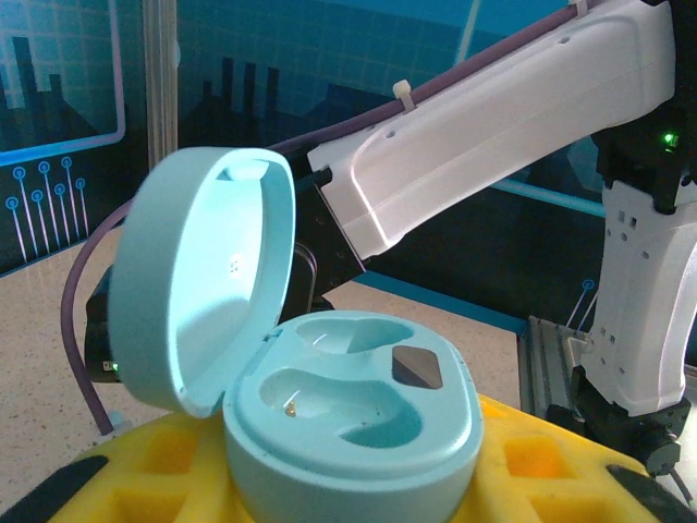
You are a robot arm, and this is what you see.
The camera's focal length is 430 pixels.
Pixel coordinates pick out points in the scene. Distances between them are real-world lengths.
**Question:** Please give distance of point (398, 436) from point (168, 259).
**Answer:** About 46 millimeters

**Question:** Camera-to-point (398, 436) range?
**Answer:** About 70 millimeters

**Question:** Estimate how far from the lens point (185, 422) is.
**Answer:** About 78 millimeters

**Question:** Report the depth value at point (168, 259).
**Answer:** About 62 millimeters

**Question:** Estimate the distance between the camera and point (607, 314).
**Answer:** About 334 millimeters

**Question:** what depth is point (488, 437) at
**Answer:** About 74 millimeters

**Question:** Estimate the camera's range to point (432, 25).
**Answer:** About 597 millimeters

